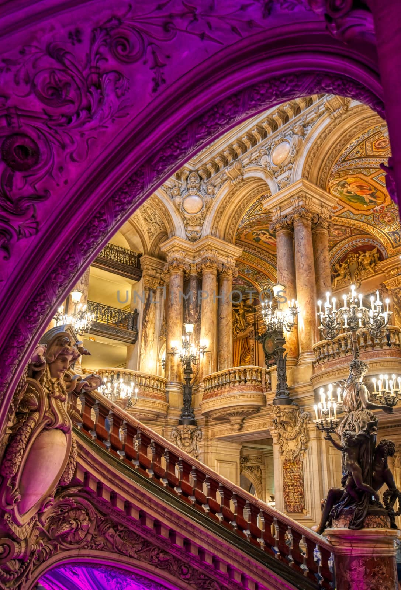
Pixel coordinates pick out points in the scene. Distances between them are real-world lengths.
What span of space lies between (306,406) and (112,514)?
7.47m

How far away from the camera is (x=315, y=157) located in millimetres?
13320

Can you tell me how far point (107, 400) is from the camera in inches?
214

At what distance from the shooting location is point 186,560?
15.6 feet

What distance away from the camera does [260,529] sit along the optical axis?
214 inches

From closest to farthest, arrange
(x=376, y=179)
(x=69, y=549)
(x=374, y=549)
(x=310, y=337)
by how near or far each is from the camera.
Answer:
(x=69, y=549) < (x=374, y=549) < (x=310, y=337) < (x=376, y=179)

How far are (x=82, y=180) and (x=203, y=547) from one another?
3776 millimetres

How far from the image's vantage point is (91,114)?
2.68 m

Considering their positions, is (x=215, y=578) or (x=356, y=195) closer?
(x=215, y=578)

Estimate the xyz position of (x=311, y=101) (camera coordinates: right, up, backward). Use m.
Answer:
(3.10, 5.40, -13.36)

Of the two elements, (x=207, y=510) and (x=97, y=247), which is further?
(x=207, y=510)

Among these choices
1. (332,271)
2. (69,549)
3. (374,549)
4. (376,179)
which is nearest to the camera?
(69,549)

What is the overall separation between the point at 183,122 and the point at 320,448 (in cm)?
943

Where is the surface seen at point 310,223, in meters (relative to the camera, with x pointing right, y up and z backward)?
(2.96, 1.94, -12.95)

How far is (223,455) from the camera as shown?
46.4 feet

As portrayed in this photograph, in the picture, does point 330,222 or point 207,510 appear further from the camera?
point 330,222

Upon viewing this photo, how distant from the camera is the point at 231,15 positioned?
2336 millimetres

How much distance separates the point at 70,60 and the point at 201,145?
88cm

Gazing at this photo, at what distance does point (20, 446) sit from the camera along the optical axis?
3.50 meters

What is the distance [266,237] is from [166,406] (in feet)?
28.8

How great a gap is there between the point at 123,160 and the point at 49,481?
8.11 feet

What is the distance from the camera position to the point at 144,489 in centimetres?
462

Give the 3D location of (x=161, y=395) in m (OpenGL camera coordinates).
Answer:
(-1.18, -3.04, -14.56)
